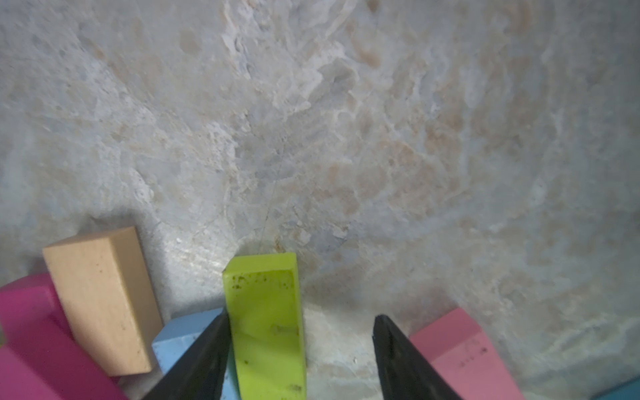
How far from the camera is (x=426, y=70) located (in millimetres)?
92

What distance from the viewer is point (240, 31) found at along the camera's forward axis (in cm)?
9.0

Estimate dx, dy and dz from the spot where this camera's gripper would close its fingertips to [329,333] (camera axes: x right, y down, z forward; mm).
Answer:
(12, 13, 20)

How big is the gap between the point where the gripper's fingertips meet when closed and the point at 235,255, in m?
0.045

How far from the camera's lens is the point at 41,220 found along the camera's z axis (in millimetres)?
105

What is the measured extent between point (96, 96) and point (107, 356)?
109mm

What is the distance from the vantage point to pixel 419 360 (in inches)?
2.59

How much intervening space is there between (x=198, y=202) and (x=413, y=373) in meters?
0.099

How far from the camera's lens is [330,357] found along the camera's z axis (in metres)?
0.117

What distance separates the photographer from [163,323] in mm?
115

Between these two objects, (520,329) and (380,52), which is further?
(520,329)

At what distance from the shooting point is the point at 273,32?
0.295ft

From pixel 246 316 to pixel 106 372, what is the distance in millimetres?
76

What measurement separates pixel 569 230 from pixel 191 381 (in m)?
0.164

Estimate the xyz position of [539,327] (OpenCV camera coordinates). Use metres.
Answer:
(0.118, 0.060, 0.113)

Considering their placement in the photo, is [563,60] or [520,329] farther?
[520,329]

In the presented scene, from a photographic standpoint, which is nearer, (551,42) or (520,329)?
(551,42)

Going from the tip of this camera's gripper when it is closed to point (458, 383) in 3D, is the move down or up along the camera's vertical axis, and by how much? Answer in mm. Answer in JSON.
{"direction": "down", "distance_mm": 28}

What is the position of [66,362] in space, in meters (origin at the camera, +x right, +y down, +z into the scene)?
(-0.097, 0.062, 0.091)

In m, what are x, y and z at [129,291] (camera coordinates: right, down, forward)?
(-0.078, 0.038, 0.098)

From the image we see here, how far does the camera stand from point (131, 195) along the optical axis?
10.2cm

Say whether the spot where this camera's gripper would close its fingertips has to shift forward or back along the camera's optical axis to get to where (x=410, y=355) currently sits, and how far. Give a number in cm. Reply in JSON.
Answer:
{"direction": "back", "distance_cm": 2.8}

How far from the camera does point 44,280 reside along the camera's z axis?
10.0cm

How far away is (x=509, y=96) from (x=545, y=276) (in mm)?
82
